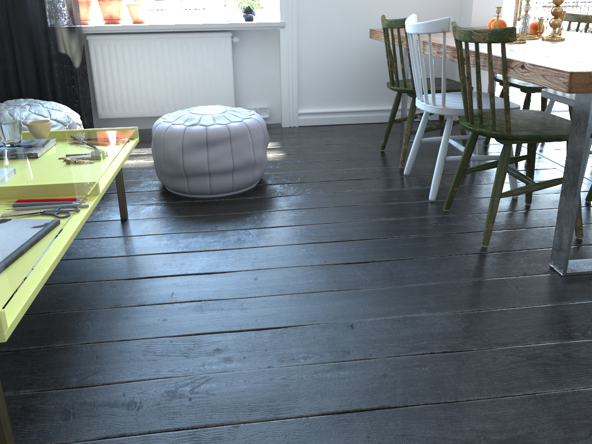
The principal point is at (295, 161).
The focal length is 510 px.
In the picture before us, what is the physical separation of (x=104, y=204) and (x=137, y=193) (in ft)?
0.59

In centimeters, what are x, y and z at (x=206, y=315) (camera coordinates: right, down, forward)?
(-28, 48, 157)

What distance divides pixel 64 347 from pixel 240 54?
8.89 feet

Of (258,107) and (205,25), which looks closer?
(205,25)

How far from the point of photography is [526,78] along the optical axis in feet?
5.41

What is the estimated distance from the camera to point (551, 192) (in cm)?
250

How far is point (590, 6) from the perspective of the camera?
40.8 feet

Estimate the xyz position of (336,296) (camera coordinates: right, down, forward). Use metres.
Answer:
(0.13, 0.44, 1.66)

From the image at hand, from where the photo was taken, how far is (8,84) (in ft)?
11.2

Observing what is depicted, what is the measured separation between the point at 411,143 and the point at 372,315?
1.98 m

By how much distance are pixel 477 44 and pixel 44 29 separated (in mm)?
2781

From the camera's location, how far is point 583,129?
5.29 ft

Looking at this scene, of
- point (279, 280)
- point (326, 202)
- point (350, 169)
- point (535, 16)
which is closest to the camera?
point (279, 280)

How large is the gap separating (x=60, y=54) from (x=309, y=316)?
2738 mm

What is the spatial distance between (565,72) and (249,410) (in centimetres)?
124

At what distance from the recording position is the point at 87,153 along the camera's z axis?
8.93 metres

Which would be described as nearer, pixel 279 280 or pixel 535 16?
pixel 279 280

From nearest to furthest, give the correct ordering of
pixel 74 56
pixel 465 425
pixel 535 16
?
pixel 465 425, pixel 74 56, pixel 535 16

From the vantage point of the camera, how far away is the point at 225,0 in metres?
3.80

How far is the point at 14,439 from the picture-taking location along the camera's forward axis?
3.71 feet

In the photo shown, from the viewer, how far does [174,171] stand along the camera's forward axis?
2.45m

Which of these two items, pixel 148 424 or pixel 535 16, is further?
pixel 535 16

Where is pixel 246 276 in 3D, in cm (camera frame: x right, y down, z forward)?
(-17, 40, 178)
